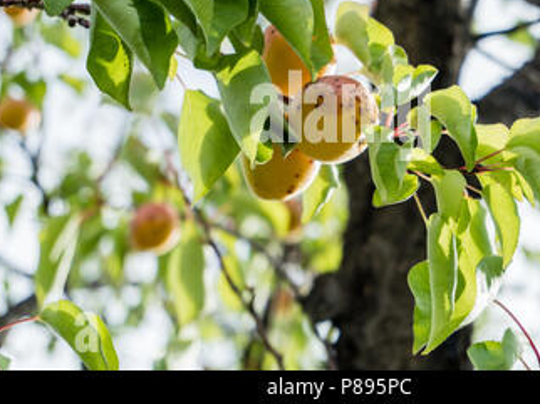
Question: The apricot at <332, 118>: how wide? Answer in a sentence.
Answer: The physical width of the apricot at <332, 118> comes out to 1.6 in.

